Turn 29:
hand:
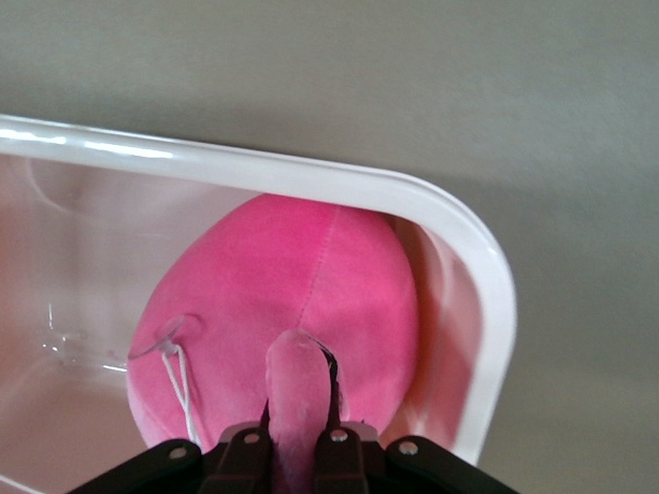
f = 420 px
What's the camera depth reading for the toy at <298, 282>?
171 millimeters
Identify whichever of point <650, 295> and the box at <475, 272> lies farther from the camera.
Point <650, 295>
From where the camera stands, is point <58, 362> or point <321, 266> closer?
Point <321, 266>
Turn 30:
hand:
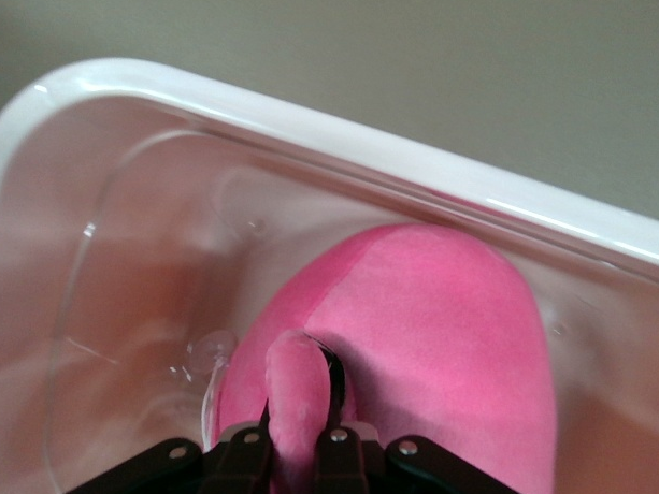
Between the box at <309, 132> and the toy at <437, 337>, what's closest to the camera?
The box
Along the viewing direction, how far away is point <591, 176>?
246 millimeters
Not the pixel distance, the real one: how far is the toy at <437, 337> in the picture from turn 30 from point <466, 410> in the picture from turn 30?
31 millimeters
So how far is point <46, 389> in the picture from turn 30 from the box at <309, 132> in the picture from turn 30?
177 millimeters
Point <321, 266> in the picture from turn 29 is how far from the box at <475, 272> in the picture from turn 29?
63 millimeters
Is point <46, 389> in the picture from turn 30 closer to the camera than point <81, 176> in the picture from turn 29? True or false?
True
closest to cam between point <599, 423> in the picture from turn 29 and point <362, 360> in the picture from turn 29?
Point <362, 360> in the picture from turn 29
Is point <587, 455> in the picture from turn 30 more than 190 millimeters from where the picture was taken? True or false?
True
